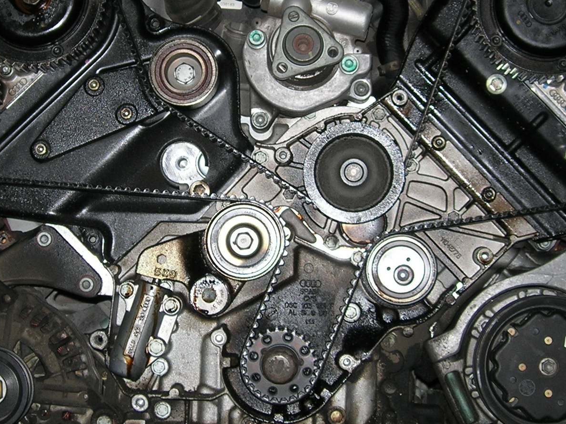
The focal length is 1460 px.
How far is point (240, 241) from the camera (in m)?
1.214
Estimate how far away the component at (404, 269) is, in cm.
123.5
